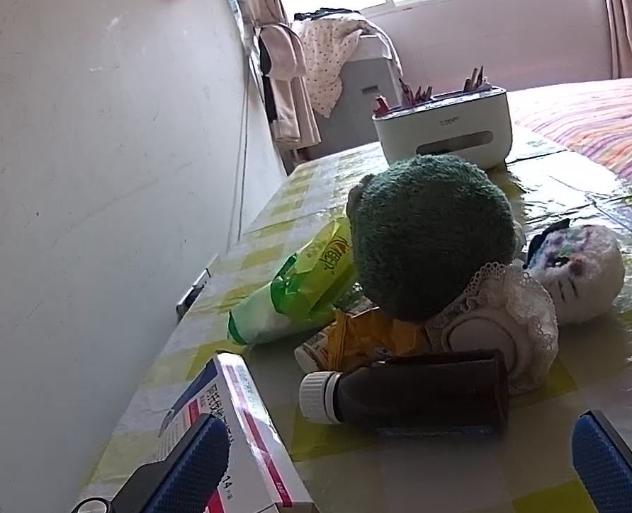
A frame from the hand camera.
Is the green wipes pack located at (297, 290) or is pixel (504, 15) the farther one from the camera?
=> Pixel (504, 15).
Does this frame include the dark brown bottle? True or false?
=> True.
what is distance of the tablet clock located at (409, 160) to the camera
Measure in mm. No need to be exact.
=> I can't tell, because I don't see any tablet clock.
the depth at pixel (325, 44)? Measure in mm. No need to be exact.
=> 2063mm.
